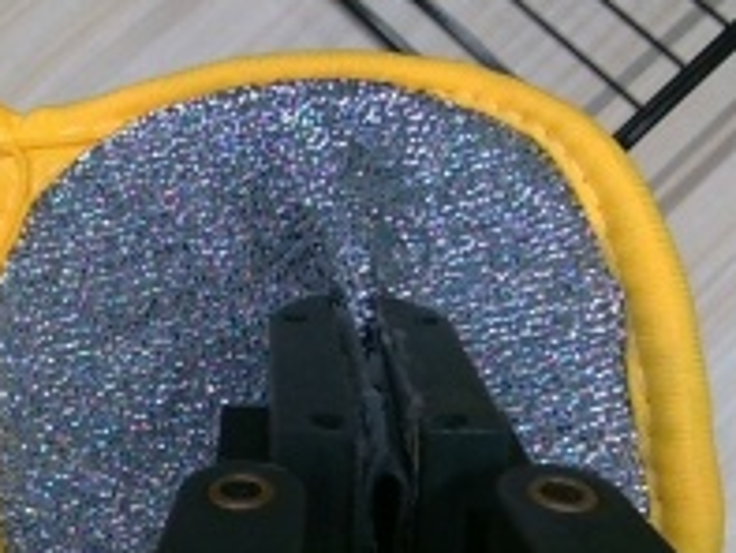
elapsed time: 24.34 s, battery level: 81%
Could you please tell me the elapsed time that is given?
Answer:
The elapsed time is 24.34 s.
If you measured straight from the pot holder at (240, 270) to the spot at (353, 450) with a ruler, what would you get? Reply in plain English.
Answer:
The actual distance between the pot holder at (240, 270) and the spot at (353, 450) is close to 2.4 inches.
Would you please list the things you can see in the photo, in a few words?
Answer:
Gripper, padded fabric item, wire object, tabletop
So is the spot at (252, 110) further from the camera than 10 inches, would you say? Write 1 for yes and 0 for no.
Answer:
0
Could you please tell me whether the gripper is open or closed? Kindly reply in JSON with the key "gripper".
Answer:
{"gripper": "closed"}
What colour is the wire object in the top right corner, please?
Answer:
Black
